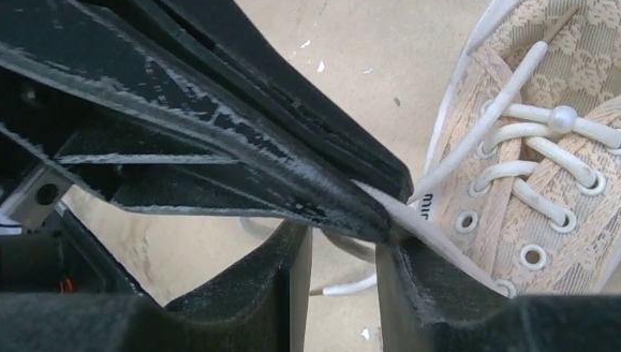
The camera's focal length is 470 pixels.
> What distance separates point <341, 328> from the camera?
Close to 0.278 m.
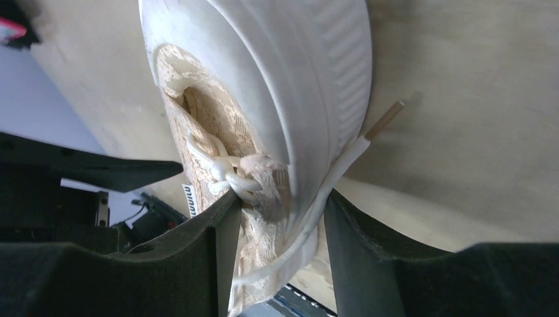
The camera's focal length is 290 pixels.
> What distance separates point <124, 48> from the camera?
Close to 0.251 m.
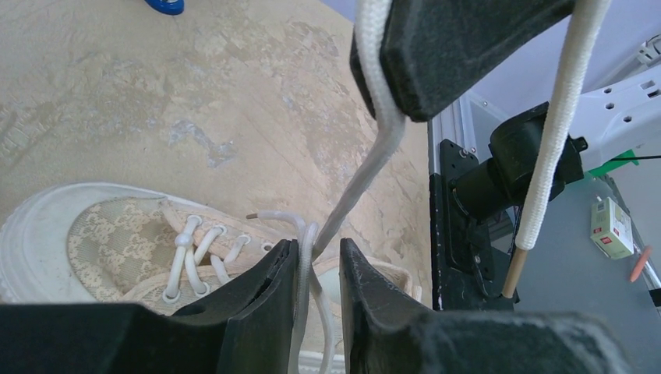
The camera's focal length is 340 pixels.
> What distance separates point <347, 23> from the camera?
Close to 0.527 m.
